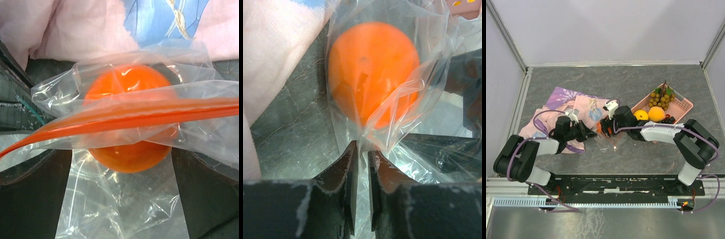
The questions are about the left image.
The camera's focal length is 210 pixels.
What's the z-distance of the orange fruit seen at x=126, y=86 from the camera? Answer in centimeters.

13.9 cm

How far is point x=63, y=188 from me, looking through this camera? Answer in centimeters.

12.9 cm

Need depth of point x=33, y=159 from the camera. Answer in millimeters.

103 mm

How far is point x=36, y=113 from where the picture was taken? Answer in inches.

6.0 in

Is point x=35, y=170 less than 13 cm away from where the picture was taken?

Yes

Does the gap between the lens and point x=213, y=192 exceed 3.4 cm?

Yes

